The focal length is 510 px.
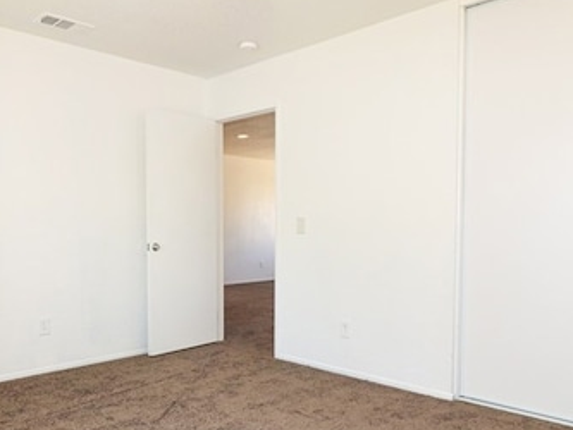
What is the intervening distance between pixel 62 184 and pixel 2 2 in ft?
4.40

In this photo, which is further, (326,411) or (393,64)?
(393,64)

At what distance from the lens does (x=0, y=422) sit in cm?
283

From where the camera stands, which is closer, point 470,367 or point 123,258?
point 470,367

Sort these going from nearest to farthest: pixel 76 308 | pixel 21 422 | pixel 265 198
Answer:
pixel 21 422, pixel 76 308, pixel 265 198

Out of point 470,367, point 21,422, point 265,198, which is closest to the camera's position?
point 21,422

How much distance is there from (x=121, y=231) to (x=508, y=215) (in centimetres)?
305

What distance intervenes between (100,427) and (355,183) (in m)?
2.46

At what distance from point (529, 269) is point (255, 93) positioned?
2705 millimetres

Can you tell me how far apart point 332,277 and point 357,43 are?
5.80 ft

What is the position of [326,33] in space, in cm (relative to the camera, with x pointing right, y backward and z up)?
(28, -406, 134)

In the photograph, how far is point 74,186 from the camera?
163 inches

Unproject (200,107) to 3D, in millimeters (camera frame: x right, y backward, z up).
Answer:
(-867, -5173, 1045)

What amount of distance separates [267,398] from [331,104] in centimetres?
228

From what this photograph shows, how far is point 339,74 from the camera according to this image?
13.5 feet

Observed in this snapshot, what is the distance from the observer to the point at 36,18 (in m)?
3.61

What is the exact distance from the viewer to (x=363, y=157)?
395 centimetres

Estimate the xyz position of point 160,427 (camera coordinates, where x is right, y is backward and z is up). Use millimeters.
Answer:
(-729, -2825, -1232)

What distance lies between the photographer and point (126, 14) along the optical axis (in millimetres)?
3580

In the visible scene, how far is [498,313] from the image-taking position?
335cm

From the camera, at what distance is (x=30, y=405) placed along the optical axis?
313 cm

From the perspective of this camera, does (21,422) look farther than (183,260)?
No

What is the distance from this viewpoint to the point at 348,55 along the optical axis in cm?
407
